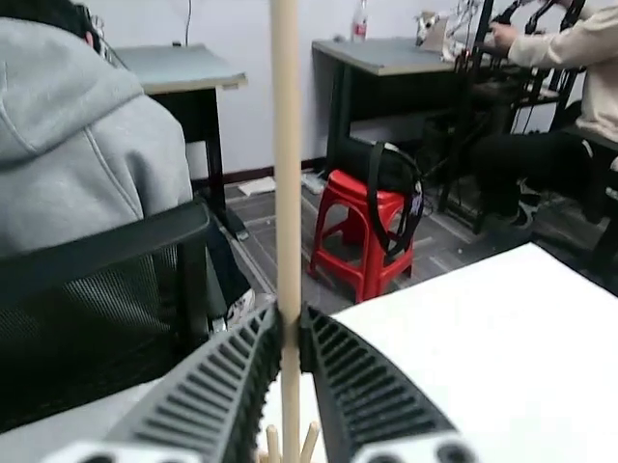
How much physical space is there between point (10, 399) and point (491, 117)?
1.826 m

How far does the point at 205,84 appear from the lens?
1.394 m

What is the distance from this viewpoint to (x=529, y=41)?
1543mm

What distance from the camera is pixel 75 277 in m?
0.341

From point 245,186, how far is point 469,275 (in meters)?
1.600

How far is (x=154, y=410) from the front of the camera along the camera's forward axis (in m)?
0.085

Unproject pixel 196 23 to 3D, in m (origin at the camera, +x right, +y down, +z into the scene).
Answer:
(-0.432, -0.791, 1.669)

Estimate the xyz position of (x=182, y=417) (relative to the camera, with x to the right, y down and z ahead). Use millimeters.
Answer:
(-24, 36, 84)

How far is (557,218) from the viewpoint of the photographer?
6.489ft

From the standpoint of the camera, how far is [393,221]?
1.481 meters

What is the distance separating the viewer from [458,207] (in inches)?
79.18

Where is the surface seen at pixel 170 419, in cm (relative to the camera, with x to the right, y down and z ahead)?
(-2.7, 3.6, 8.3)

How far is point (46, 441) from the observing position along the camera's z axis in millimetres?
382

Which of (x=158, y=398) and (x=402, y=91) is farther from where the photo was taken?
(x=402, y=91)

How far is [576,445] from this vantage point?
15.51 inches

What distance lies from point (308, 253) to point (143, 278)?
43.14 inches

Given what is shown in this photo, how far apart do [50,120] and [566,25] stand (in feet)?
5.372

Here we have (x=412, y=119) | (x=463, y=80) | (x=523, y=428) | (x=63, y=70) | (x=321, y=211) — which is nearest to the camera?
(x=523, y=428)

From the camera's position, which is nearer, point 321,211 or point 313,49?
point 321,211

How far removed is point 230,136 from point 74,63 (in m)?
1.407

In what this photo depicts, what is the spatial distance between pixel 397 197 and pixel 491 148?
0.473 metres

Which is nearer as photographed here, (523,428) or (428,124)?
(523,428)

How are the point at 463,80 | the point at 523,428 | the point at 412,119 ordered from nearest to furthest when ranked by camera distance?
the point at 523,428, the point at 463,80, the point at 412,119
